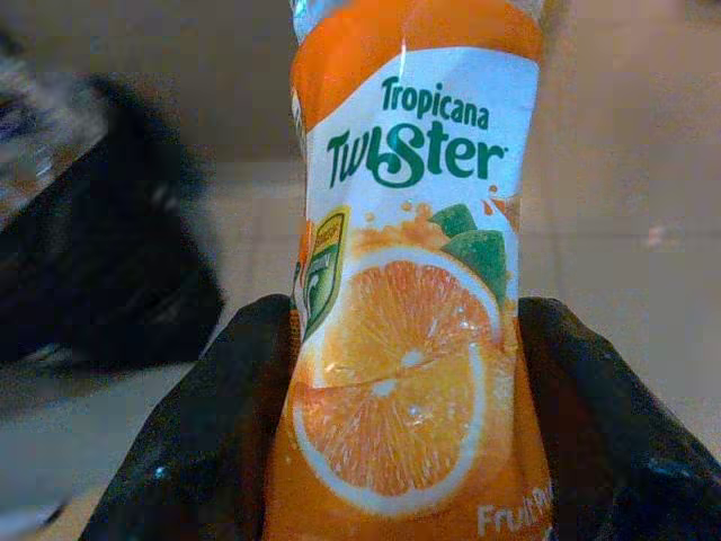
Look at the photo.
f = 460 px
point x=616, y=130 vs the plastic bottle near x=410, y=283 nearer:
The plastic bottle near x=410, y=283.
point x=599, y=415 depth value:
63 millimeters.
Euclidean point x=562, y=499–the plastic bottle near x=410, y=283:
39 millimeters.
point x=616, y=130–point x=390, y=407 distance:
959 millimeters.
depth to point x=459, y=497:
65 millimeters.
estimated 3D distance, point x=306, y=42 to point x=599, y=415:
86 millimeters.
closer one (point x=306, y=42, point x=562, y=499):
Point x=562, y=499.
